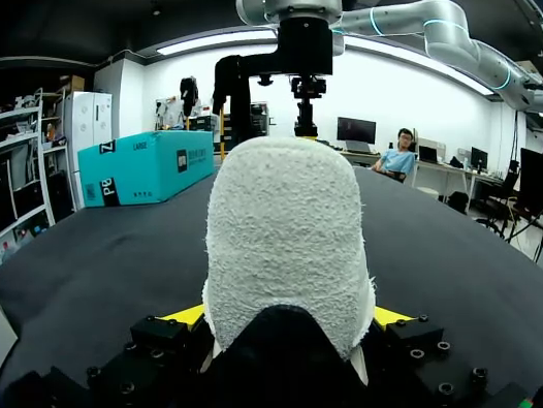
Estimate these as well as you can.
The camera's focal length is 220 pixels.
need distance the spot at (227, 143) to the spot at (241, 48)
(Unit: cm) 167.7
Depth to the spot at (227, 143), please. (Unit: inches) 111.9
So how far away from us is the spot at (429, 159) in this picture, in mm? 2708
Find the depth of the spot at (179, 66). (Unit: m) 2.939
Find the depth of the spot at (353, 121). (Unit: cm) 290.9
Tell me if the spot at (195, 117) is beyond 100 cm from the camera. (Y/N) Y
